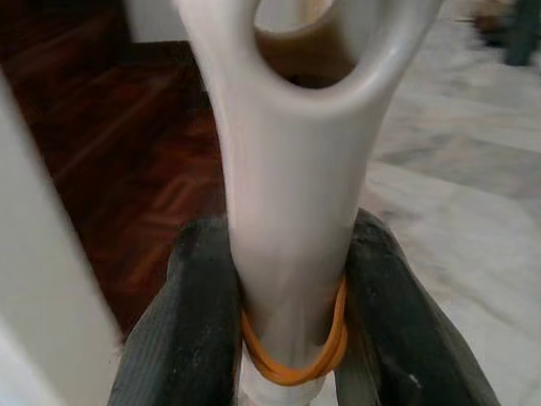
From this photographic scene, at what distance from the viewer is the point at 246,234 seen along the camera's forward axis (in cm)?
6.8

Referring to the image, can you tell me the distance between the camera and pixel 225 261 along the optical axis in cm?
7.3

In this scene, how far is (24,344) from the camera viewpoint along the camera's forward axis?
55.8cm

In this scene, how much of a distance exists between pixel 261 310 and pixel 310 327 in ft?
0.03

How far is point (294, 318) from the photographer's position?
0.249ft

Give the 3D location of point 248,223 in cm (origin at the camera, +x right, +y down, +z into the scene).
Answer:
(-0.3, 0.3, 6.6)

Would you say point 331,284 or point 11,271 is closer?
point 331,284

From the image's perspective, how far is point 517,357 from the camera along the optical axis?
35.22 inches

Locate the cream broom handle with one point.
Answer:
[293, 168]

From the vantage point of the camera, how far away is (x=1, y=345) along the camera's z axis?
56.3 cm

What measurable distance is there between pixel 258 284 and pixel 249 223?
0.01 meters

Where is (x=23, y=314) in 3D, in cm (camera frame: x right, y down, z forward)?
(-32.0, 14.4, 54.7)

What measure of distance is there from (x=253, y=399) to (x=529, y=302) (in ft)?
3.52

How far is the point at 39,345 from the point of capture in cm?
58.2

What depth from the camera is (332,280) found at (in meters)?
0.07
